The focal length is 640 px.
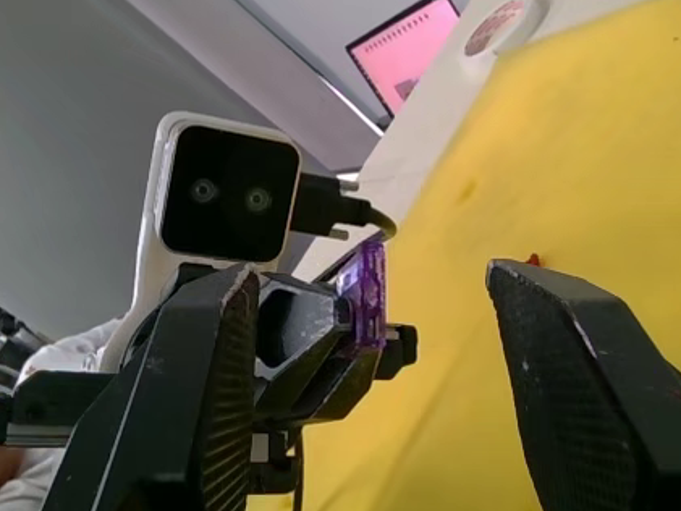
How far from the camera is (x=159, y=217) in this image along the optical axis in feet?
0.66

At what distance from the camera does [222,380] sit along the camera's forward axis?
72 mm

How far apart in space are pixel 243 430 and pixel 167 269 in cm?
13.5

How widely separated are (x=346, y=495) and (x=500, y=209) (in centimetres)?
21.8

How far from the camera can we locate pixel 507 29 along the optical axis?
2.135 feet

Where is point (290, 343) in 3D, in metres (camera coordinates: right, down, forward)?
(-0.010, 0.017, 0.122)

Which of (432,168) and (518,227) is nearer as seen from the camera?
(518,227)

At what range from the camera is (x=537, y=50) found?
56.1 centimetres

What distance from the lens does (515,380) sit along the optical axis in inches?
3.88

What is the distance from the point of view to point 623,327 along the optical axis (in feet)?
0.24

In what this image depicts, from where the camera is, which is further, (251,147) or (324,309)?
(251,147)

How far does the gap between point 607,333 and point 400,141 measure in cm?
67.7

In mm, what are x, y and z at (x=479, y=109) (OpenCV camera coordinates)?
(129, -137, 587)

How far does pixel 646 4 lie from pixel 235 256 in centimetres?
41.3

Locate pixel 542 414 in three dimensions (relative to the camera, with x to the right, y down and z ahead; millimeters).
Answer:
(26, 21, 84)

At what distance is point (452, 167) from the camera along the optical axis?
55.9 centimetres

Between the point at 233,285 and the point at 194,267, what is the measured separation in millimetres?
121

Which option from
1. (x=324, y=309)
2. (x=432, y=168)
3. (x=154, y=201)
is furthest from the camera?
(x=432, y=168)

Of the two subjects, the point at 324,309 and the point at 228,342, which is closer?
the point at 228,342

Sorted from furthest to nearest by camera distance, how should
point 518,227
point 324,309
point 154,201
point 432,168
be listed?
1. point 432,168
2. point 518,227
3. point 154,201
4. point 324,309

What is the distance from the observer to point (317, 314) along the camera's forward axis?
4.55 inches

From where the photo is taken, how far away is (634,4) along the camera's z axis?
1.580 ft
